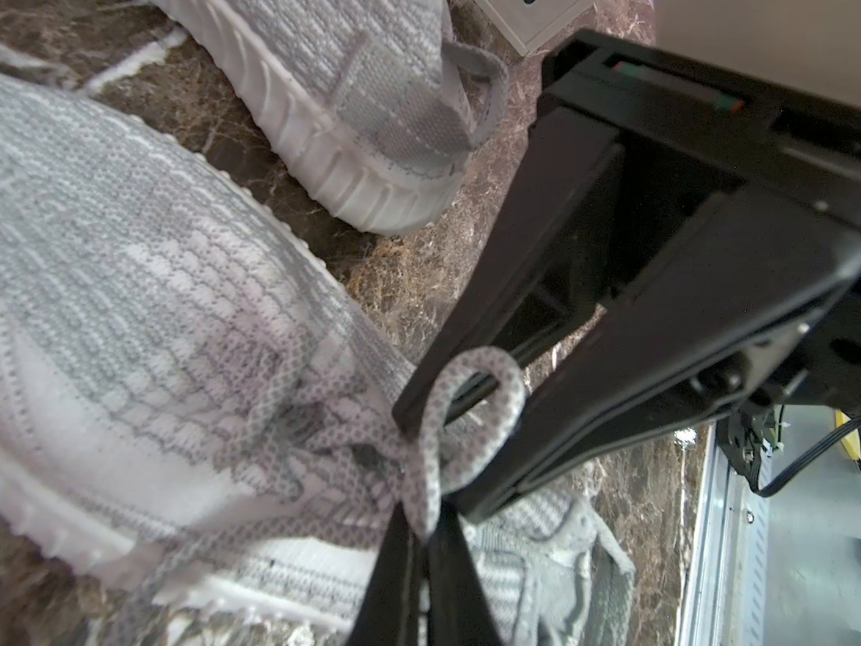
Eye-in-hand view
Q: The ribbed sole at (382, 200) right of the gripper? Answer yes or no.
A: No
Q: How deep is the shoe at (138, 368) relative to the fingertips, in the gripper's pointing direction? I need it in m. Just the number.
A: 0.013
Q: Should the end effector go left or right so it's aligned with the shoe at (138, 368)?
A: left
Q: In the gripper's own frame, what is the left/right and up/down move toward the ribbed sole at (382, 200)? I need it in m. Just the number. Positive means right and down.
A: (-0.015, -0.048)
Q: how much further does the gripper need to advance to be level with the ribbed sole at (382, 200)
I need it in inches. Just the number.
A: 3.3
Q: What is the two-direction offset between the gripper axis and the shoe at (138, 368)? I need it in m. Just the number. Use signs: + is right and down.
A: (-0.064, -0.032)
